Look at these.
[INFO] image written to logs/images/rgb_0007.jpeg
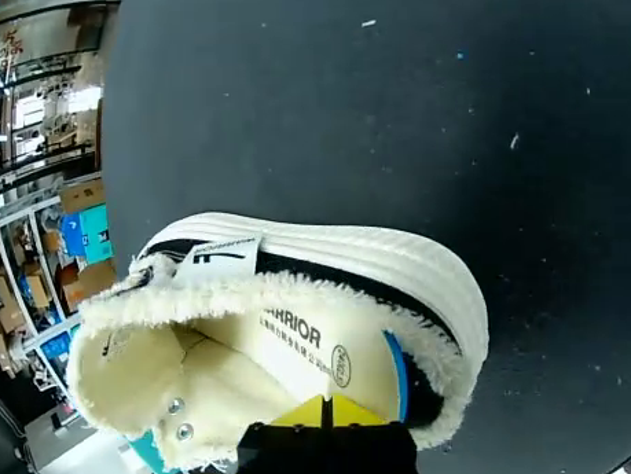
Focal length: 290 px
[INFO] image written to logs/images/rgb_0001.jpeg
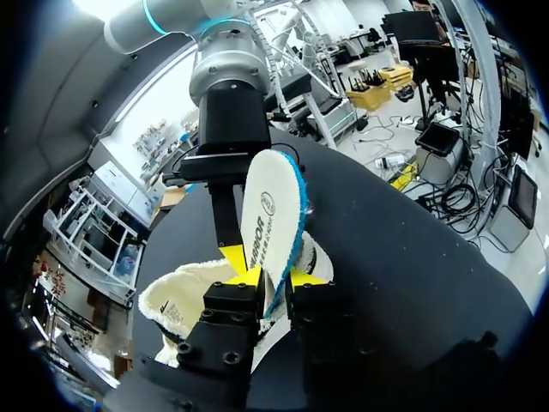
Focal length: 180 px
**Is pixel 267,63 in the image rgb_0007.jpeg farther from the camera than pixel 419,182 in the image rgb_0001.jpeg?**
no

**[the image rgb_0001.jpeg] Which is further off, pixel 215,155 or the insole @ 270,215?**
pixel 215,155

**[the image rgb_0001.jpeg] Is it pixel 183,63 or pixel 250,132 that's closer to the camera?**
pixel 250,132

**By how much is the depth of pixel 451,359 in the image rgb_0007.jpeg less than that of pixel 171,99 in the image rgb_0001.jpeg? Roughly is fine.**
335 centimetres

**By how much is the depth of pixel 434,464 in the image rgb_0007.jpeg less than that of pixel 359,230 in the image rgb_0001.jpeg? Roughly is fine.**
6 centimetres

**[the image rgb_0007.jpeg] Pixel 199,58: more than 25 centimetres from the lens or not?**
no

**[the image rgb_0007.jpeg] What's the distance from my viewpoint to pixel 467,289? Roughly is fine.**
9 centimetres

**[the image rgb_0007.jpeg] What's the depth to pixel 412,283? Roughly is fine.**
8 centimetres

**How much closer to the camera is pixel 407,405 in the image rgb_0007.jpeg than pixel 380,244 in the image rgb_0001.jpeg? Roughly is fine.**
9 centimetres

